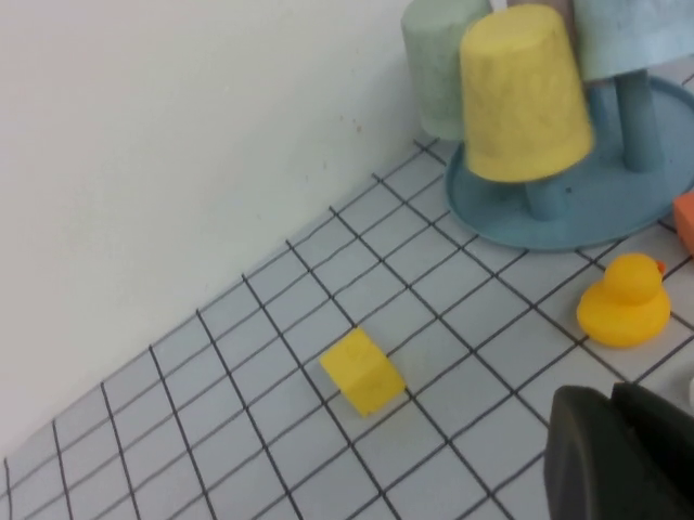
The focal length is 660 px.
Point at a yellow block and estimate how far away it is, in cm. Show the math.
Pixel: (355, 363)
Endpoints: (338, 343), (386, 402)
Span in pixels = √((386 - 338)² + (402 - 343)²) = 76 px
Physical span ≈ 4.7 cm
Distance = focal length × physical span / span in pixels = 660 × 4.7 / 76 = 40.8 cm
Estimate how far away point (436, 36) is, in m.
0.428
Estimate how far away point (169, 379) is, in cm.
51.1
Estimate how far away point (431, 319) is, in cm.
44.6
